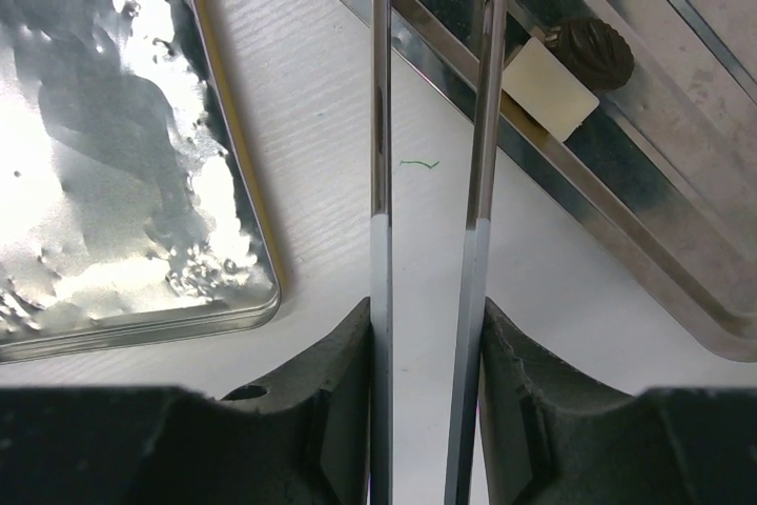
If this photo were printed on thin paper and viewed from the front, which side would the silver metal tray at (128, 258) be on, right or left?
left

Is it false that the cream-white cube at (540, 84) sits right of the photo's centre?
no

